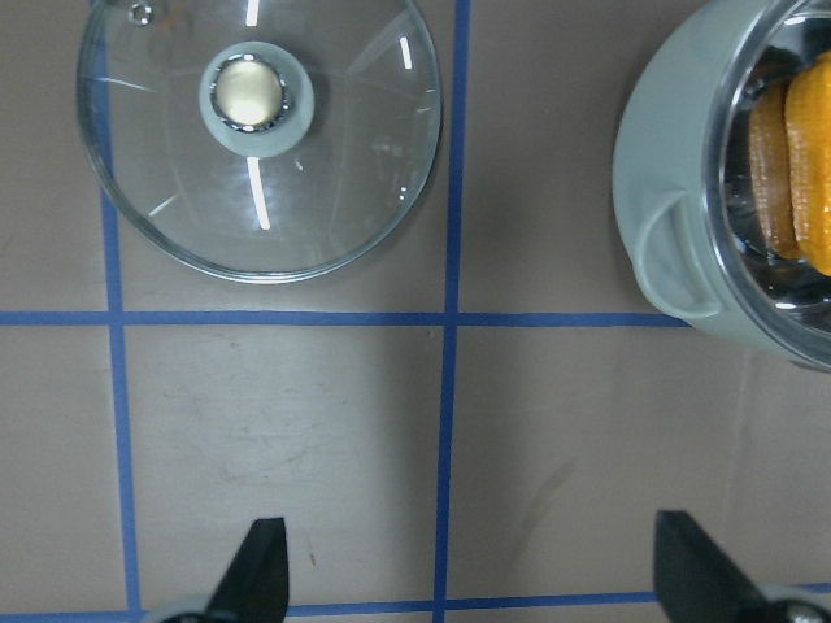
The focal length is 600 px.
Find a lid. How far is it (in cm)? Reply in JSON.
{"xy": [261, 133], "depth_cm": 36.2}
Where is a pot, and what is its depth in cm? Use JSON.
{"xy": [684, 210], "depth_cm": 32.0}
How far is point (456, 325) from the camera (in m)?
0.449
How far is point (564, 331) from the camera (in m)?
0.457
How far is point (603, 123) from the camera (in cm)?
42.9
